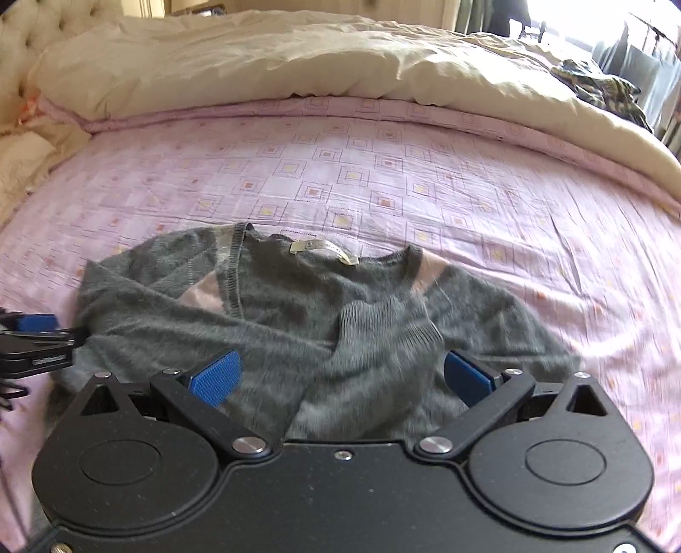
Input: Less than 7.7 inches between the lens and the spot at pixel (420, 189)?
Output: No.
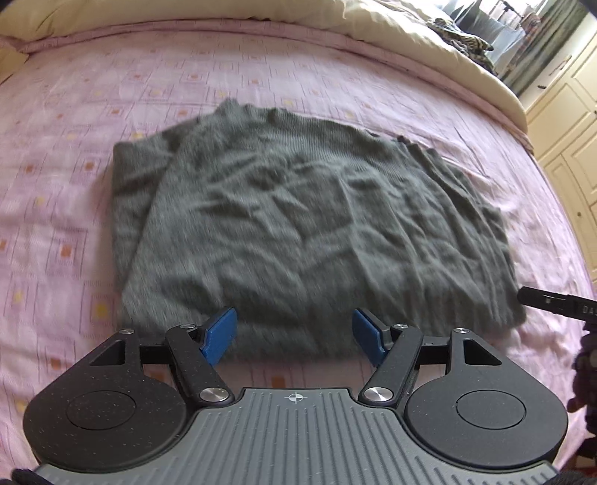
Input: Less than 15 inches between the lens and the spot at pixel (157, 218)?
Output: Yes.
